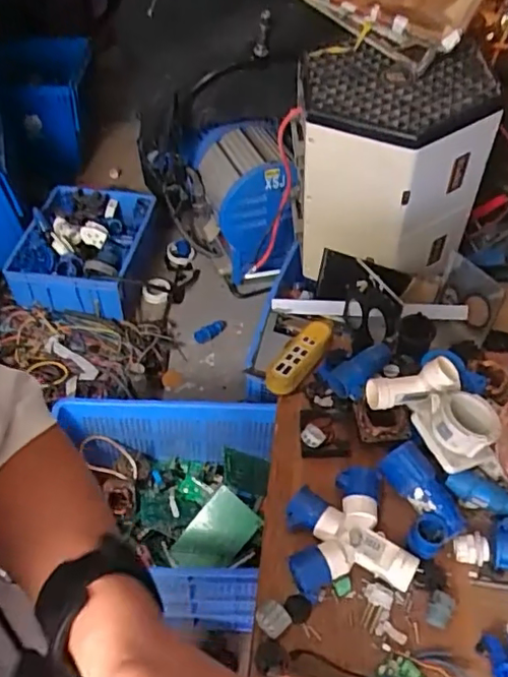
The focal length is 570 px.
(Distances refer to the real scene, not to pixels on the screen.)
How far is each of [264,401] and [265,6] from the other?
104.1 centimetres

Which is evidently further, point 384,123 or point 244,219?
point 244,219

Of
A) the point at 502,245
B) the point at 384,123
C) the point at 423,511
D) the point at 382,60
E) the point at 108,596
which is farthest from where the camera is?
the point at 502,245

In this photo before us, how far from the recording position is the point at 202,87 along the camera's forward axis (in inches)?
67.85

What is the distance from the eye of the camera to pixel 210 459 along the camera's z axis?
1597mm

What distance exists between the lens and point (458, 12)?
4.412 feet

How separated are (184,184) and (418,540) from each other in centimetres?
148.7

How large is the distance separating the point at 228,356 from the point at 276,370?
1.09m

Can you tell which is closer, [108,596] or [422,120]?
[108,596]

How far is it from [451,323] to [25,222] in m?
1.42

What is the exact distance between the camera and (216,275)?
2179 mm

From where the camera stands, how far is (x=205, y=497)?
148.0 centimetres

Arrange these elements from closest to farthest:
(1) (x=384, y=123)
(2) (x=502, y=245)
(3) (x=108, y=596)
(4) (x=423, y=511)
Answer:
(3) (x=108, y=596)
(4) (x=423, y=511)
(1) (x=384, y=123)
(2) (x=502, y=245)

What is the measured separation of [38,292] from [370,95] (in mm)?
1234

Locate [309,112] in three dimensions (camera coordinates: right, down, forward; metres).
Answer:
(0.126, -0.517, 1.299)

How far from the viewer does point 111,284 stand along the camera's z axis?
6.145 ft

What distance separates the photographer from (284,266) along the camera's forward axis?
6.478 ft

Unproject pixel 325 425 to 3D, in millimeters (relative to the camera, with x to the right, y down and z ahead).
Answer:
(122, 148, 984)

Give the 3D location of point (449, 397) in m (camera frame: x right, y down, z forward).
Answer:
(0.301, 0.091, 0.893)

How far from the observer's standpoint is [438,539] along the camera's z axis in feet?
2.71

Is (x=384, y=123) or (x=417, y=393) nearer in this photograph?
(x=417, y=393)

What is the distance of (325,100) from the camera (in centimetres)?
134.4

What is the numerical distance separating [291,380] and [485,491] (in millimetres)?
355
